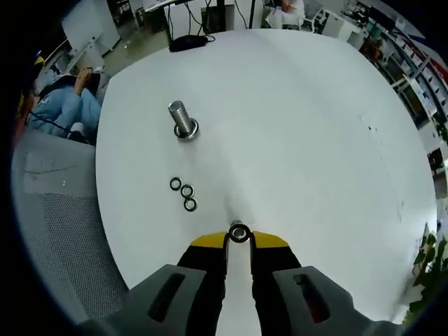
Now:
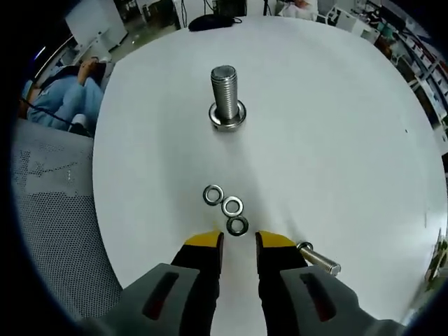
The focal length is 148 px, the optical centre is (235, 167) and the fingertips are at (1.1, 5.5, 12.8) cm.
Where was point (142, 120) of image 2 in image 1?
[133, 133]
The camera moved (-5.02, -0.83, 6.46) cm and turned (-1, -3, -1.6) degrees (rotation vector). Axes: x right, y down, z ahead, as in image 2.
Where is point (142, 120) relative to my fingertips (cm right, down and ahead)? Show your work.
In image 1: (133, 133)
Lens distortion: too large to triangulate
Depth by eye ≈ 16.0 cm
Right of the camera ≈ -12.3 cm
Down from the camera ≈ -6.2 cm
From the fingertips = (right, down, depth) - fingertips = (-12.3, -6.2, 16.0) - (1.1, 5.5, 12.8) = (-13.4, -11.7, 3.2) cm
Would the fingertips close on that exact spot? no
